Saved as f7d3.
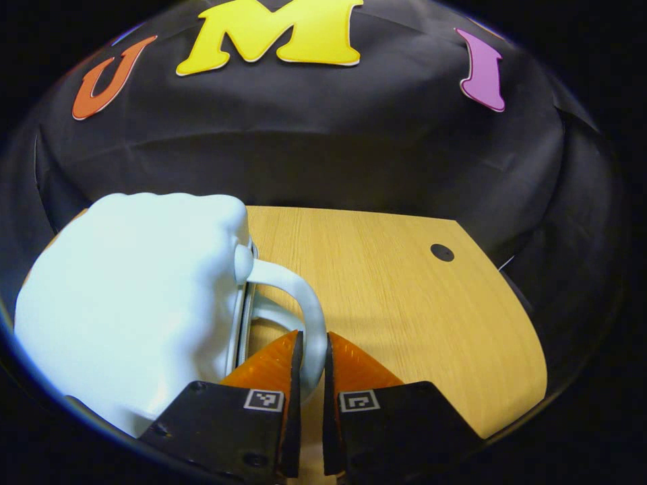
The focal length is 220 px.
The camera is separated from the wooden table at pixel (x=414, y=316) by 26.1 centimetres.
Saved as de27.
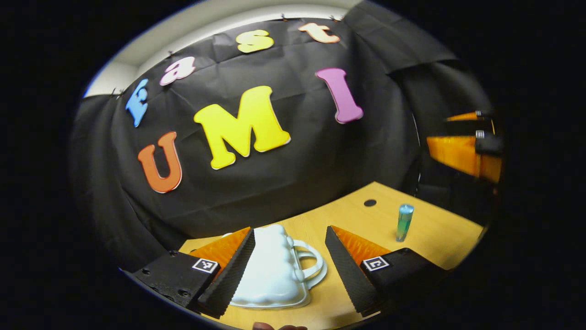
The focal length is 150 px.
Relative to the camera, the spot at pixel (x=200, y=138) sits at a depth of 52.9 centimetres.
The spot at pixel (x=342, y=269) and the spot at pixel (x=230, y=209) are 60.4 centimetres apart.
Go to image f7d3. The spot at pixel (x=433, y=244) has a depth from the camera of 40.2 centimetres.
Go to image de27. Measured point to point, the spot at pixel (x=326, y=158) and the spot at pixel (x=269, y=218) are 38.5 centimetres apart.
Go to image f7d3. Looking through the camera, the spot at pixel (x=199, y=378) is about 8.1 centimetres away.
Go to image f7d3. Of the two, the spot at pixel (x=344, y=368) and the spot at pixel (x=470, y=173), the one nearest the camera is the spot at pixel (x=344, y=368).
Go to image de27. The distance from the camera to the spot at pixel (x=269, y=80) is 52.8 centimetres.
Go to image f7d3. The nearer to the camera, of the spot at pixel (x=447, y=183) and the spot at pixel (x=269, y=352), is the spot at pixel (x=269, y=352).
